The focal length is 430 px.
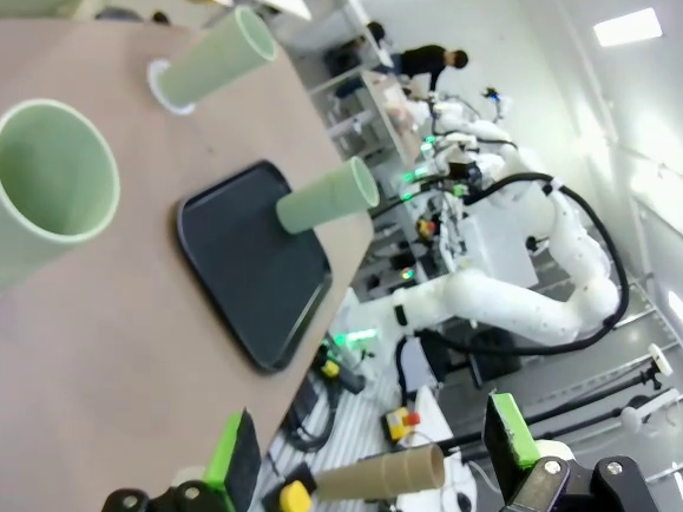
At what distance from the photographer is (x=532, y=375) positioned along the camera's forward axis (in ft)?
11.494

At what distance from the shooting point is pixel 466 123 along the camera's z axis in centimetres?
232.4

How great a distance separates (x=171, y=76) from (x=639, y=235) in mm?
4198

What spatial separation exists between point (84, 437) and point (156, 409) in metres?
0.088

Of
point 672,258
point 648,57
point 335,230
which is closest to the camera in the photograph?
point 335,230

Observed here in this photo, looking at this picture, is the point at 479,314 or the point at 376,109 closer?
the point at 479,314

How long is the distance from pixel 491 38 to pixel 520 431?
5.007 meters

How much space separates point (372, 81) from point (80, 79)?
81.15 inches

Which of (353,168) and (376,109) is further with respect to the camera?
(376,109)

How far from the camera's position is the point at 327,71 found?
4.480m

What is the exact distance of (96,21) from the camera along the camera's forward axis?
0.452m

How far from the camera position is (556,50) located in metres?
3.755

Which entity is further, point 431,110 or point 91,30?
point 431,110

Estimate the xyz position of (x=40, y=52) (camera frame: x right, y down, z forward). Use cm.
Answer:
(-33.3, -22.6, 35.8)

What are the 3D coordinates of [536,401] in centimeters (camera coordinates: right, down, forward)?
(162.5, 121.3, 322.5)

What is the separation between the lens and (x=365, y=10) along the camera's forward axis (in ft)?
12.414

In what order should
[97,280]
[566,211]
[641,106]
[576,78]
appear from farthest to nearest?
1. [576,78]
2. [641,106]
3. [566,211]
4. [97,280]

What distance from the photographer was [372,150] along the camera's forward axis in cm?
269.7

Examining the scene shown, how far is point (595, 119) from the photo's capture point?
3.581 meters

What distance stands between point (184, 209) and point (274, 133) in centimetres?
38.0

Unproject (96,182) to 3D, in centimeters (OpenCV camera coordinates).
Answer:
(-14.9, -4.5, 23.2)

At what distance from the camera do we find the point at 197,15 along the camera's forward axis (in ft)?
8.423

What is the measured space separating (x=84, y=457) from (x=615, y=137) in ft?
13.830
